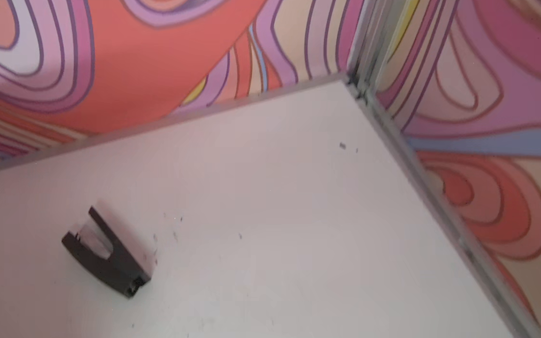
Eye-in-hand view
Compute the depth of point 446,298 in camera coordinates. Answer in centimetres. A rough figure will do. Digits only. 35
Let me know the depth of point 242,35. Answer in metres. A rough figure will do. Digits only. 0.43
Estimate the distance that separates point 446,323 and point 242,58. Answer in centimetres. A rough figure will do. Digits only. 37
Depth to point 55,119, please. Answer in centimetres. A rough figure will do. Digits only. 42
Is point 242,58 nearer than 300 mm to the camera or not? no
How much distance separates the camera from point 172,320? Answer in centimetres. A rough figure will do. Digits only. 30
